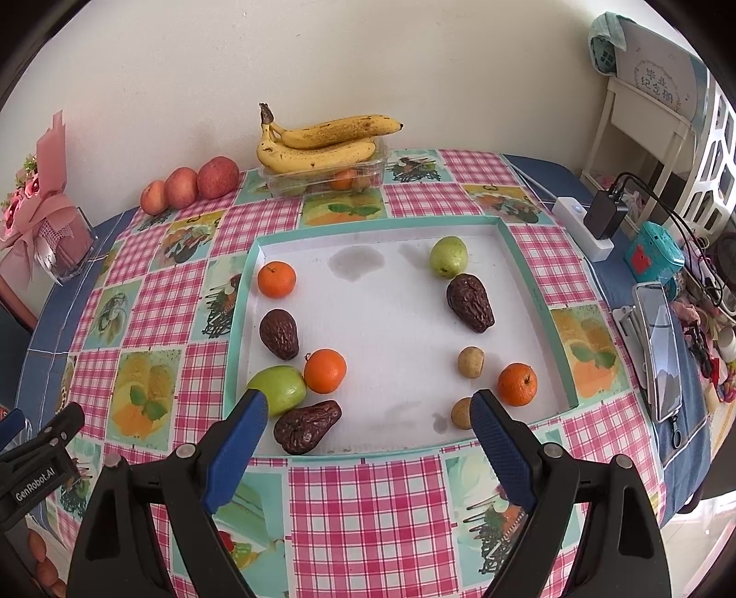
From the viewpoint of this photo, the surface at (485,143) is 45.4 centimeters away.
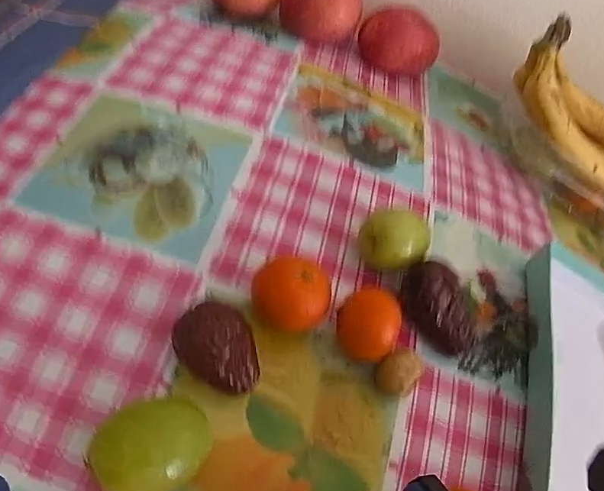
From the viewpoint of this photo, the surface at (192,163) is 28.1 centimeters away.
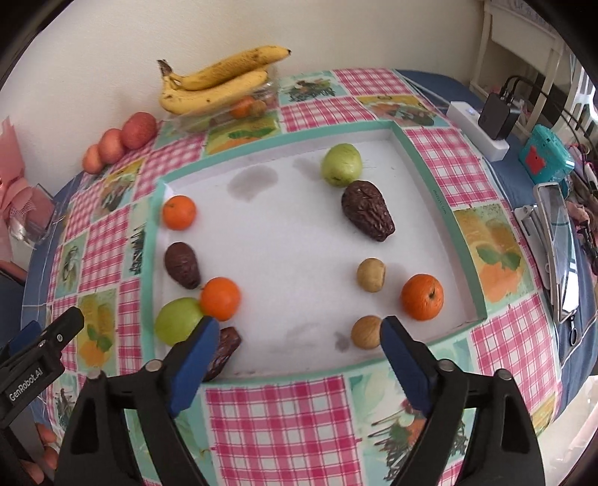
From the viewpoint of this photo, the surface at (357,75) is 33.2 centimeters away.
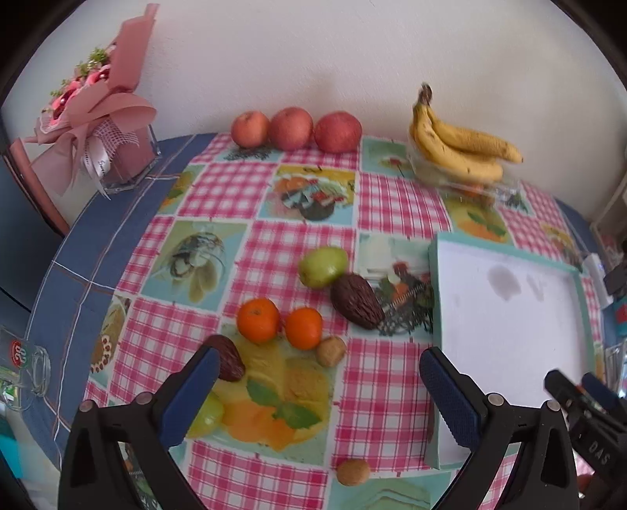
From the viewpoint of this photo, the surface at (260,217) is 28.2 centimeters away.
